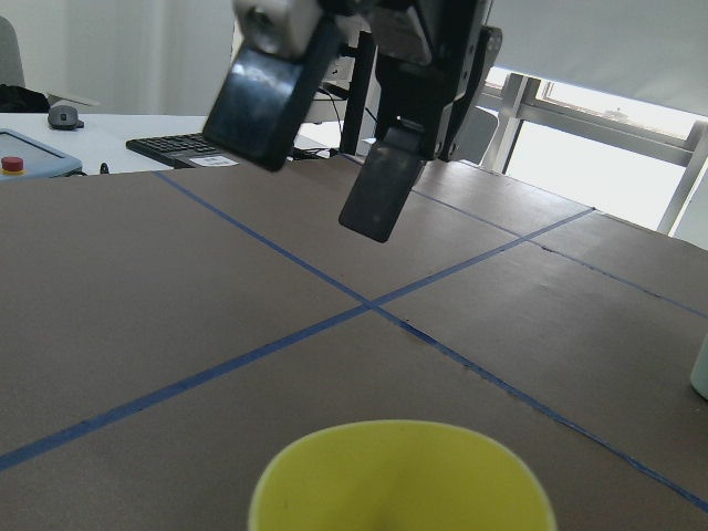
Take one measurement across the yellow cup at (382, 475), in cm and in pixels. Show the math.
True size ≈ 8.5 cm
Edge pixels: (262, 475), (533, 475)
Apparent size = 533 − 262 = 271 px
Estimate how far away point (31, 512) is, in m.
0.251
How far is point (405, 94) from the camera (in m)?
0.199
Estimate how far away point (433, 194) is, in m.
0.928
